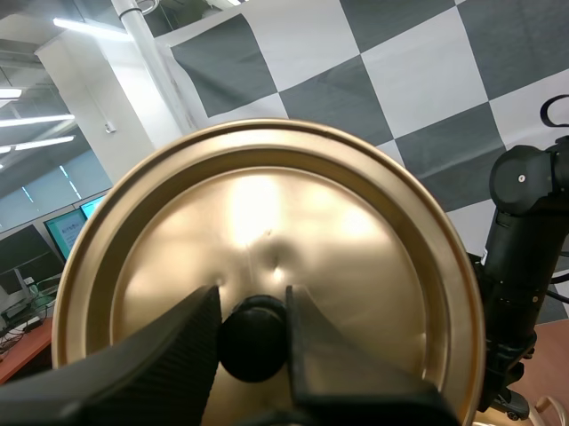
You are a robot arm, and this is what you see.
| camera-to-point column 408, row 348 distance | 14.3 cm |
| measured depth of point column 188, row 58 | 65.2 cm |
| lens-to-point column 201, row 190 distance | 16.0 cm |
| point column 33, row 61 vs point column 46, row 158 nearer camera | point column 33, row 61 |
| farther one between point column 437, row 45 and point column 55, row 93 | point column 55, row 93 |
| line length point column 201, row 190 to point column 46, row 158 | 585.5 cm |
